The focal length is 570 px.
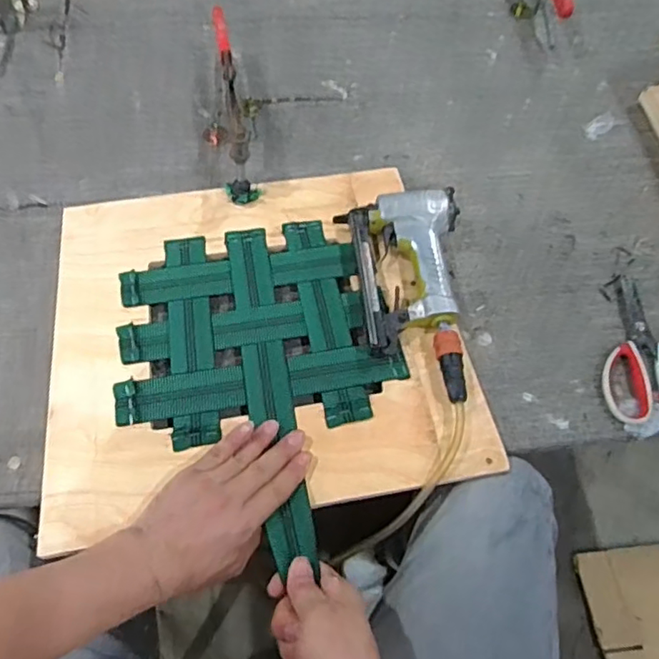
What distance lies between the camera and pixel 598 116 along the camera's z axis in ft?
2.680

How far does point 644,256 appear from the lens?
0.698 m

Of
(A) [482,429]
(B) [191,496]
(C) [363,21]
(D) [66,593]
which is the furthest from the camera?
(C) [363,21]

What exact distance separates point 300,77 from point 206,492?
0.627 meters

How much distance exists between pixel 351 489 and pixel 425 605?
0.384 feet

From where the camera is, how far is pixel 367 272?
0.623 m

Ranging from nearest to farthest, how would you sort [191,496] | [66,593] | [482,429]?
[66,593]
[191,496]
[482,429]

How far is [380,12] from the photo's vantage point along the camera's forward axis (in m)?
0.927

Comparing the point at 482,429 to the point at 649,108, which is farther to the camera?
the point at 649,108

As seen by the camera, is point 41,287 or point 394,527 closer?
point 394,527

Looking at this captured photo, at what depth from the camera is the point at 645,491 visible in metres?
1.072

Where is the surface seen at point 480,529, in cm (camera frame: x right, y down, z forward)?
(13.7, 18.2, 51.7)

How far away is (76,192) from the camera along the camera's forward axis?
0.719 m

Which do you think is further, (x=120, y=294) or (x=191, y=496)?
(x=120, y=294)

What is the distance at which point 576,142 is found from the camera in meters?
0.790

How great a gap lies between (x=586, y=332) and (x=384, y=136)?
14.54 inches

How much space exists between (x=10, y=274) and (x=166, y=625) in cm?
61.8

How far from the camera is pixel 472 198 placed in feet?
2.423

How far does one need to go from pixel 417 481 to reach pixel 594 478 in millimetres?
700

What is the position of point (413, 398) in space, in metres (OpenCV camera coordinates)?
(0.086, 0.071, 0.582)

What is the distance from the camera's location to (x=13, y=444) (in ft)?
1.831

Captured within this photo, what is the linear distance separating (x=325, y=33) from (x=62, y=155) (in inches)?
17.41

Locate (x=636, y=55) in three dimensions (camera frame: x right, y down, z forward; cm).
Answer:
(47.0, -42.0, 88.5)
